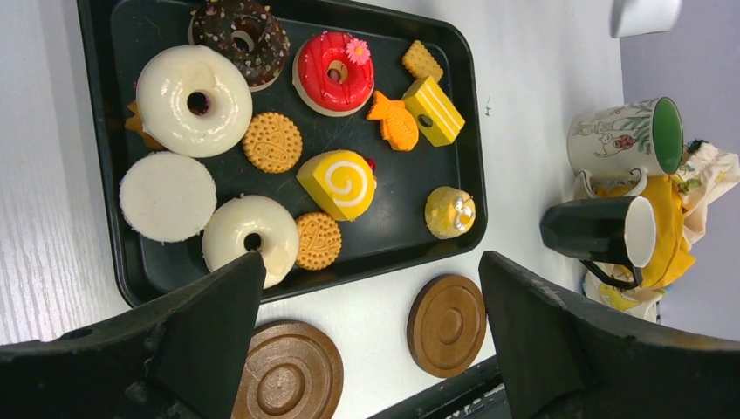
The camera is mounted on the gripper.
[request] Ranking the spot at (x=332, y=312) and the spot at (x=159, y=65) by distance from the camera, which comes out farther?
[reply] The spot at (x=332, y=312) is the more distant one.
[request] distance from the spot at (x=555, y=200) to the spot at (x=474, y=142) (metres)?
[reply] About 0.202 m.
[request] The spot at (x=234, y=88): less than 0.1 m from camera? True or false?
[reply] False
[request] What's the distance between the spot at (x=234, y=88) and the spot at (x=332, y=312) (metres)?
[reply] ~0.202 m
